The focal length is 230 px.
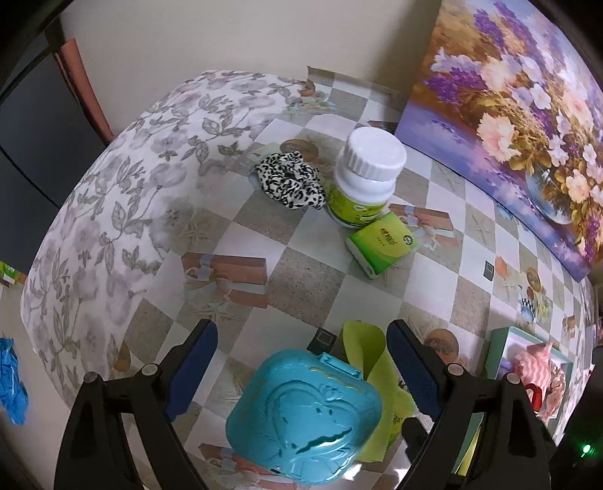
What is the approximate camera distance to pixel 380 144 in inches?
6.29

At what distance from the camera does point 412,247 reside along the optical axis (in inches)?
8.57

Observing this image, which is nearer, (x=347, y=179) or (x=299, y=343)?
(x=347, y=179)

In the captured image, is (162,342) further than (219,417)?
Yes

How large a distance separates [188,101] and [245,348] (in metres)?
0.451

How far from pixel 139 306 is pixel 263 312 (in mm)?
142

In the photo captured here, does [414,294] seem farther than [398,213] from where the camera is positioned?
No

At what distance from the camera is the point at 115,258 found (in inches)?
8.70

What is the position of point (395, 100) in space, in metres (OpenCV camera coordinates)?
(0.157, -0.262, 0.290)

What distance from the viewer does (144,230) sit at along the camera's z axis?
23.6cm

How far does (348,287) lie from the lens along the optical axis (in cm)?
22.3

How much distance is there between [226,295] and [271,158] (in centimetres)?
16.3

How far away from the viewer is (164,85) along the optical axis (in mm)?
484

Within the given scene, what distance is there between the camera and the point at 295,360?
0.396ft

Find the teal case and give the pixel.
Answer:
(305, 418)

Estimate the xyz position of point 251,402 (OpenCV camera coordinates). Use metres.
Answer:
(-0.028, 0.081, 0.110)

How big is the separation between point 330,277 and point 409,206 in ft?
0.461

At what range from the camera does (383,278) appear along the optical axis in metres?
0.228
